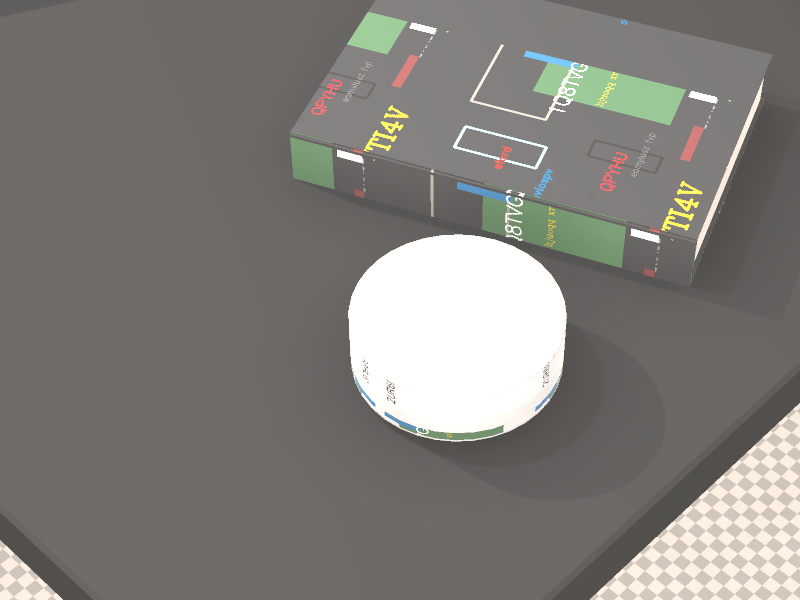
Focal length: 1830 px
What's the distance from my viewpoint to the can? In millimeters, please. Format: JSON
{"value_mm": 702}
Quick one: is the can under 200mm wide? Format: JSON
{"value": true}
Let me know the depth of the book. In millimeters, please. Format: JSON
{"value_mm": 792}
